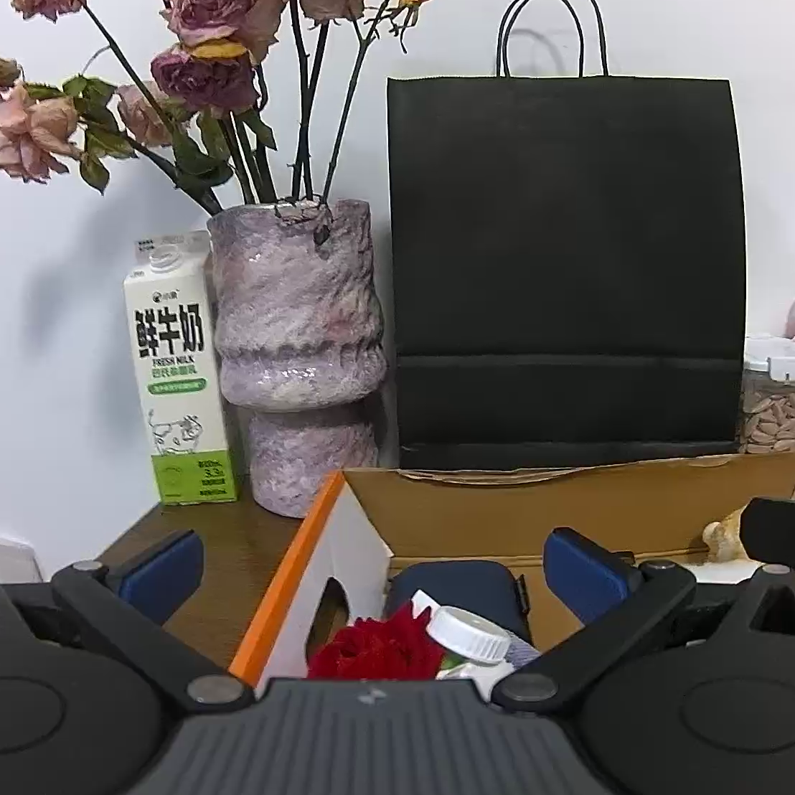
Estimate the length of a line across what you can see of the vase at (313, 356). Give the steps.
Physical size ≈ 12.2 cm
Opposite edges: (221, 365), (382, 350)
Size in pixels = √((382 − 221)² + (365 − 350)²) = 162 px
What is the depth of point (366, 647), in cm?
16.8
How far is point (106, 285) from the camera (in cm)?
51.9
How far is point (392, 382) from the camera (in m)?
0.427
